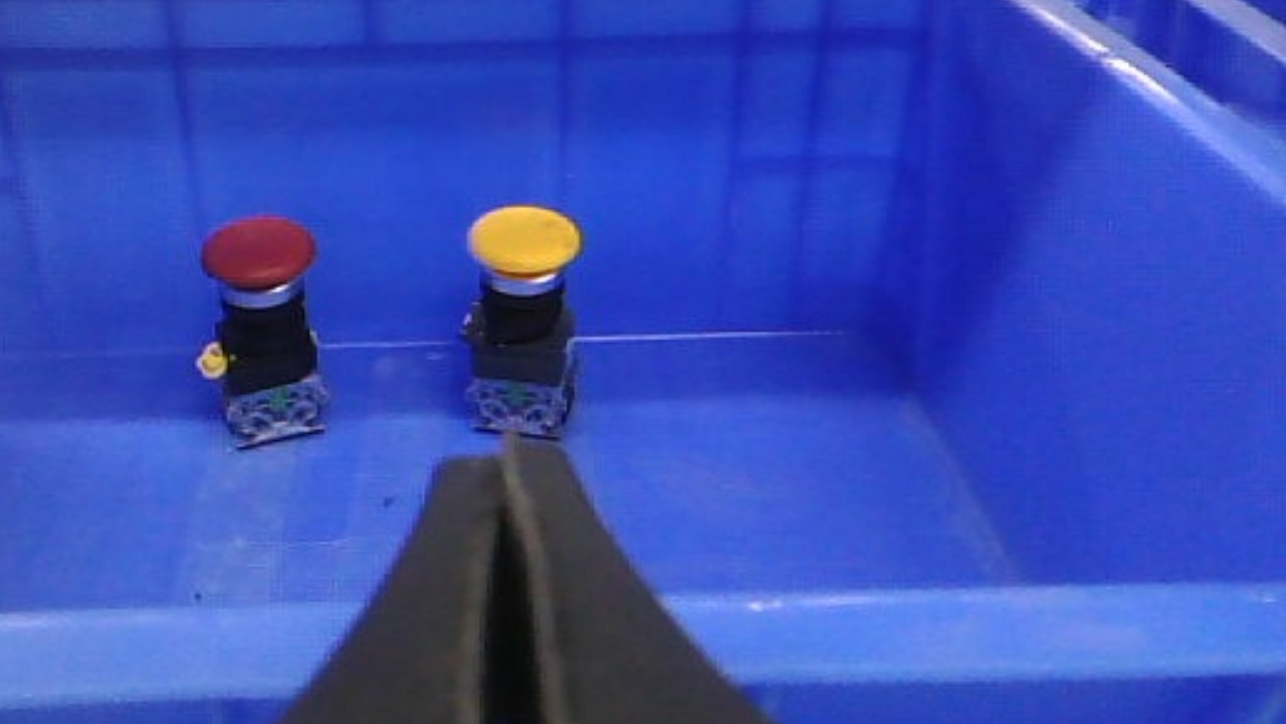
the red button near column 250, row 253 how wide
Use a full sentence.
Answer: The red button near column 250, row 253 measures 0.04 metres across.
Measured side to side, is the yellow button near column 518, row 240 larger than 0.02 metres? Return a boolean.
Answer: true
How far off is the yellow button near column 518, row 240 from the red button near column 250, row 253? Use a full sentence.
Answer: The segment joining the red button near column 250, row 253 and the yellow button near column 518, row 240 has a length of 0.09 metres.
